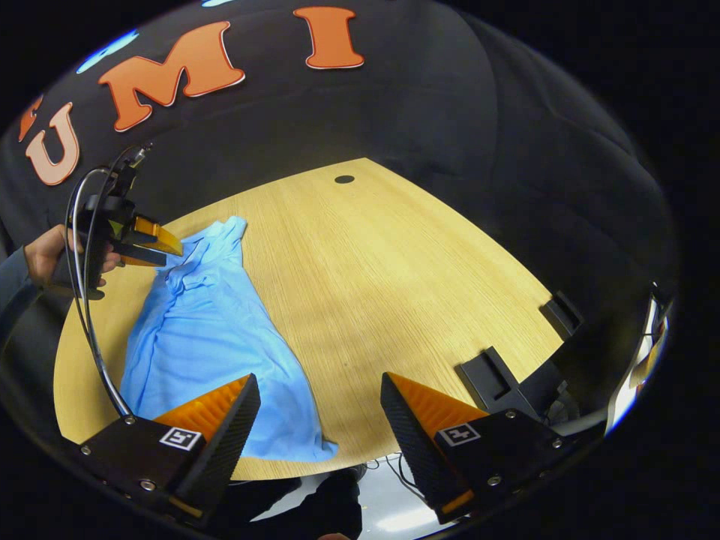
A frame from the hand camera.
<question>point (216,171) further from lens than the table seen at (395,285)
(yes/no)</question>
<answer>Yes</answer>
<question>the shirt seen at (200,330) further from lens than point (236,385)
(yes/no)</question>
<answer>Yes</answer>
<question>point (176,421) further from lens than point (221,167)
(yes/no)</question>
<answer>No</answer>
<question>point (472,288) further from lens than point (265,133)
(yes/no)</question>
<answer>No</answer>
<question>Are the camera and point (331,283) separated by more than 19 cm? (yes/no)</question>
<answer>Yes</answer>
